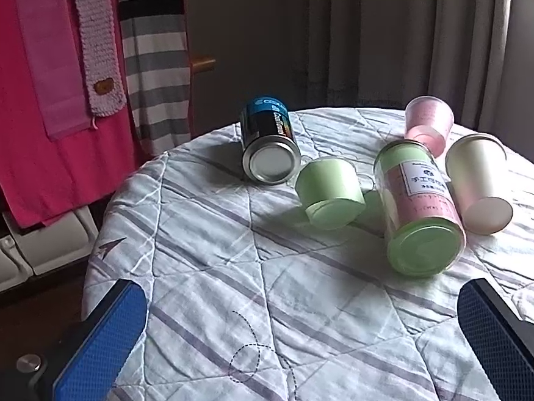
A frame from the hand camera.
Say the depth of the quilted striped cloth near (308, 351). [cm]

It's roughly 24.3 cm from the lens.

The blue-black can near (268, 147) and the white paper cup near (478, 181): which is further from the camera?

The blue-black can is more distant.

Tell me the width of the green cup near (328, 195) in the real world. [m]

It's about 0.058 m across.

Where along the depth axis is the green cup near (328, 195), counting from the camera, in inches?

I'd estimate 13.1 in.

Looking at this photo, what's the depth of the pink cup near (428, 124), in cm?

43.5 cm.

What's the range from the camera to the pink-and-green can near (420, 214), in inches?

Approximately 10.9 in.

